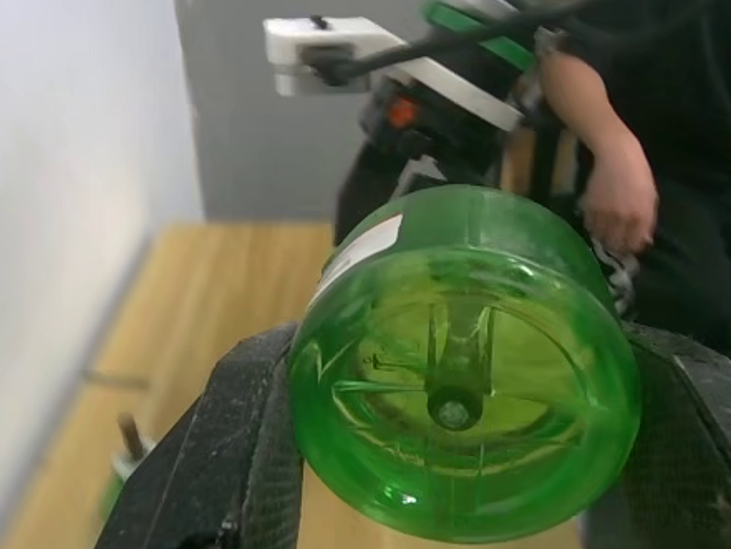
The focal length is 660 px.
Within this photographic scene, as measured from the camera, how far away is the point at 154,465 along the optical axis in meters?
0.066

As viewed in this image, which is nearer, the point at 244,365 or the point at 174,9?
the point at 244,365

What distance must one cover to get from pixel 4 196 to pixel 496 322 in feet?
1.150

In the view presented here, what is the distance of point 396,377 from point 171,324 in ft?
1.383

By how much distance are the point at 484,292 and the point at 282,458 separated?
0.031 metres

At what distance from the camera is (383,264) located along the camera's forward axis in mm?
80

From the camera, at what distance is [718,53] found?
0.882 m

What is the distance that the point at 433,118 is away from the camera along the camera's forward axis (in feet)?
0.901

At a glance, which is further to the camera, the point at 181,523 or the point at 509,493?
the point at 509,493

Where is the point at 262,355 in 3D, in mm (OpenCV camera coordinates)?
(-13, 10, 84)

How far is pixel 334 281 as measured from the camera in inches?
3.39

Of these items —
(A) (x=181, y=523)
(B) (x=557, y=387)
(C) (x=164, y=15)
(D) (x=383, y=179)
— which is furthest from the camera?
(C) (x=164, y=15)

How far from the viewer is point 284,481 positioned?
77 millimetres

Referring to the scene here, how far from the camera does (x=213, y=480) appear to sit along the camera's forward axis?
2.48 inches

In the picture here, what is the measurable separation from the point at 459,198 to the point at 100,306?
439mm

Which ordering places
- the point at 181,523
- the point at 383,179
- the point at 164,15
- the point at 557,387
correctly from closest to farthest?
the point at 181,523 < the point at 557,387 < the point at 383,179 < the point at 164,15

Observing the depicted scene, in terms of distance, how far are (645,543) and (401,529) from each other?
31 millimetres

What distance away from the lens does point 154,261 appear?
55.7 cm

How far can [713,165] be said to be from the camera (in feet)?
3.072

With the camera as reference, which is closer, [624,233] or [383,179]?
[383,179]

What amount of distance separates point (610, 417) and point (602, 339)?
0.40 inches

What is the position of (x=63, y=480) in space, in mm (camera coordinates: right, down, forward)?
(-161, 110, 358)

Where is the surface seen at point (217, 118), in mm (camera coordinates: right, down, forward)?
(-166, -176, 758)
